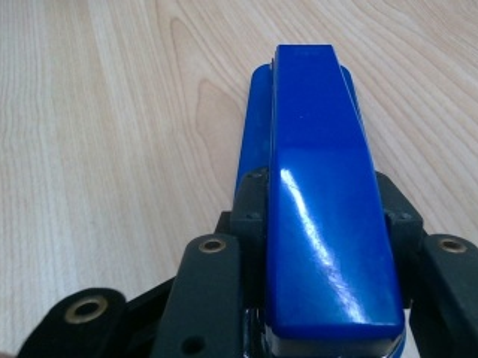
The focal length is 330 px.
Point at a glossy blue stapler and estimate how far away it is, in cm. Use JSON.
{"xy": [309, 112], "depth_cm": 9.9}
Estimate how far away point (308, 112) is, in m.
0.099
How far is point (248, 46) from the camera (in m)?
0.183
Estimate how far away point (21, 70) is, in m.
0.173
